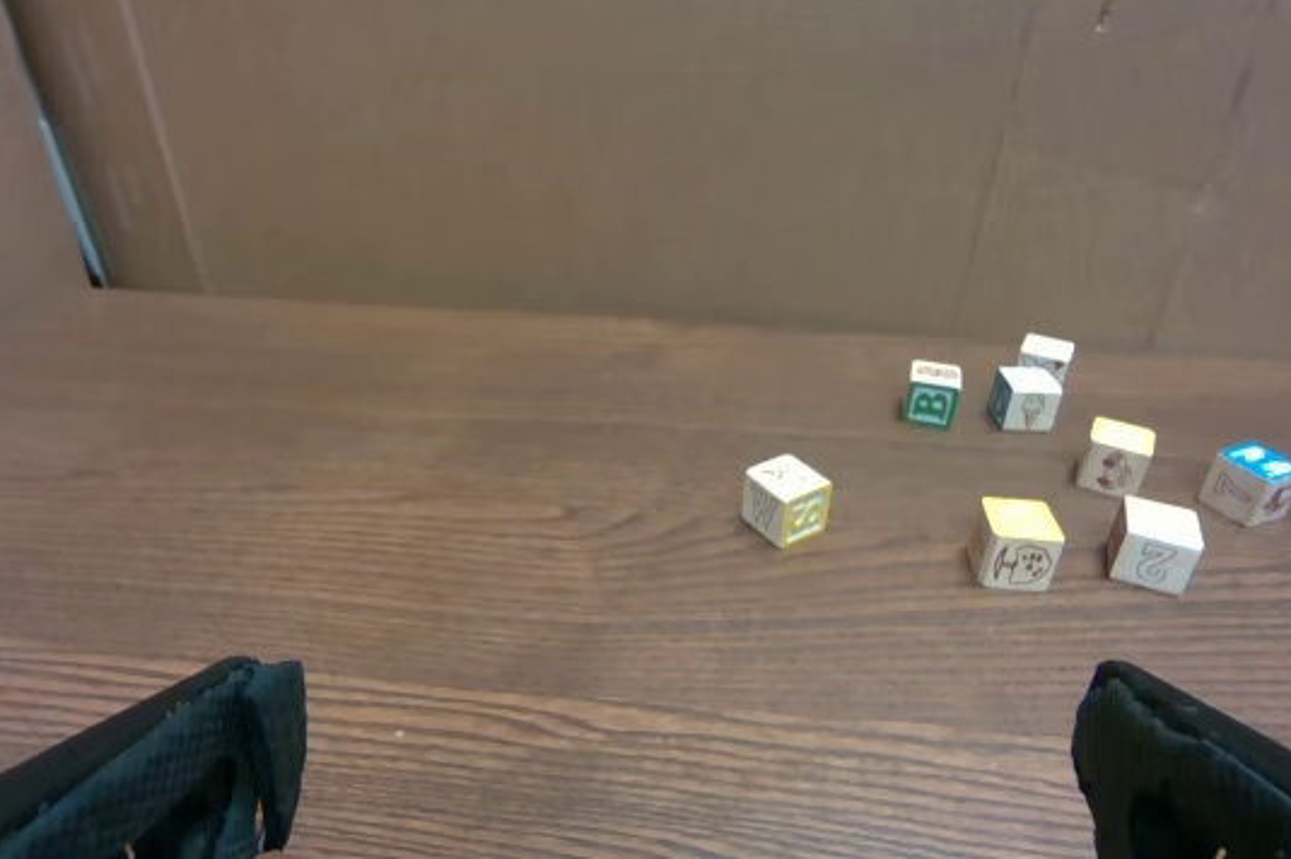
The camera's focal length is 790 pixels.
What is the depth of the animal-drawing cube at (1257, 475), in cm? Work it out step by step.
Real size ~ 4.1 cm
Edges: (1237, 519), (1269, 449)
Apparent size = sqrt((1269 - 1237)**2 + (519 - 449)**2) = 77 px
Depth = focal length * real size / apparent size = 790 * 4.1 / 77 = 42.1 cm
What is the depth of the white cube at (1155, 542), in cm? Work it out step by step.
Real size ~ 3.9 cm
Edges: (1144, 587), (1165, 506)
Apparent size = sqrt((1165 - 1144)**2 + (587 - 506)**2) = 84 px
Depth = focal length * real size / apparent size = 790 * 3.9 / 84 = 36.7 cm
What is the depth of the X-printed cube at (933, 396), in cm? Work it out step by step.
Real size ~ 3.9 cm
Edges: (930, 425), (938, 363)
Apparent size = sqrt((938 - 930)**2 + (425 - 363)**2) = 63 px
Depth = focal length * real size / apparent size = 790 * 3.9 / 63 = 48.9 cm
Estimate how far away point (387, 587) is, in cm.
35.2
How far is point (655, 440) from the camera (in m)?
0.465
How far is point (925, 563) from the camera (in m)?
0.373
